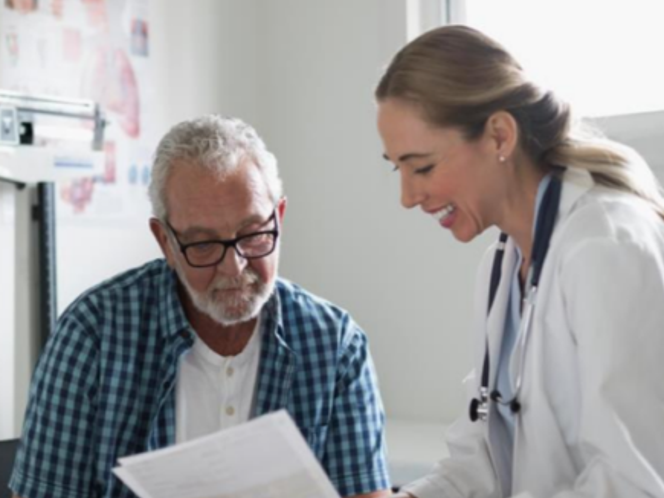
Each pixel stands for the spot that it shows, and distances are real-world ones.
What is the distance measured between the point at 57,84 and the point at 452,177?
1.88 metres

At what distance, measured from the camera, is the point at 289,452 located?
129 centimetres

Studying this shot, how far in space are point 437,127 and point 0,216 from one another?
177 centimetres

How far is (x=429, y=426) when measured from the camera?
11.3 feet

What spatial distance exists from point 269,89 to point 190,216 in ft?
6.89

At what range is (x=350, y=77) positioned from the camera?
12.1ft

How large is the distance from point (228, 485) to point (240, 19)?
273cm

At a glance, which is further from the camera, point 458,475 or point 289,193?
point 289,193

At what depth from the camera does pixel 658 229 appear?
4.74 feet

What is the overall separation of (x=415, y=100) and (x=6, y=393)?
6.04ft

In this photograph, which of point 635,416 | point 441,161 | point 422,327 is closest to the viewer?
point 635,416

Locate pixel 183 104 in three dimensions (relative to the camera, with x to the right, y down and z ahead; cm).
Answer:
(-46, -45, 363)

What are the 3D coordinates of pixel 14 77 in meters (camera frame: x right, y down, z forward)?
(-0.85, -0.46, 3.09)

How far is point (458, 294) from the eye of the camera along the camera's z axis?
11.4ft

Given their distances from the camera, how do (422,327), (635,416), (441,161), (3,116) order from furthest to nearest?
(422,327) → (3,116) → (441,161) → (635,416)

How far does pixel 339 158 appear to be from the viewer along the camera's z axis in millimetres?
3728

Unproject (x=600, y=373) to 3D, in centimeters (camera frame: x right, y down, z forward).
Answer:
(30, 14, 133)

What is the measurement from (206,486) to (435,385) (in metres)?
2.24

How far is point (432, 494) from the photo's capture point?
169 centimetres

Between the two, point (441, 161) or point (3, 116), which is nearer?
point (441, 161)

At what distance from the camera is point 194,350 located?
192cm

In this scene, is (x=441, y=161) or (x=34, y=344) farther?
(x=34, y=344)

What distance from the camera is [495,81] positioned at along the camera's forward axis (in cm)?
159
